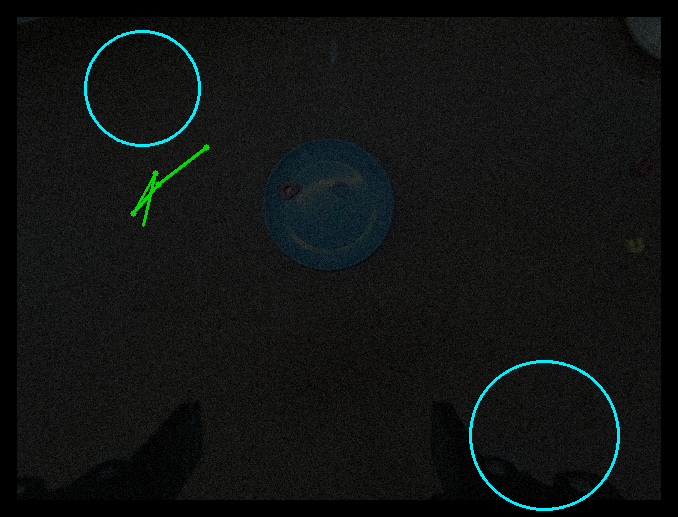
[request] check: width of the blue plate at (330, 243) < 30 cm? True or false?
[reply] true
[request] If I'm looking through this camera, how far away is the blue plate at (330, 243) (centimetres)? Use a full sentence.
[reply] Looking through the camera, the blue plate at (330, 243) is about 61.6 cm away.
